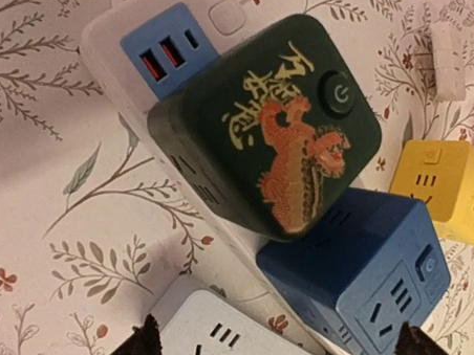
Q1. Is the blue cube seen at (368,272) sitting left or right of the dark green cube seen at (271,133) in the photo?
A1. Right

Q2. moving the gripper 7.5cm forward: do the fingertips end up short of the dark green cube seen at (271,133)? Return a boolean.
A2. False

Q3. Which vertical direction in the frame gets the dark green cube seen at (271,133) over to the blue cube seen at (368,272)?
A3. Down

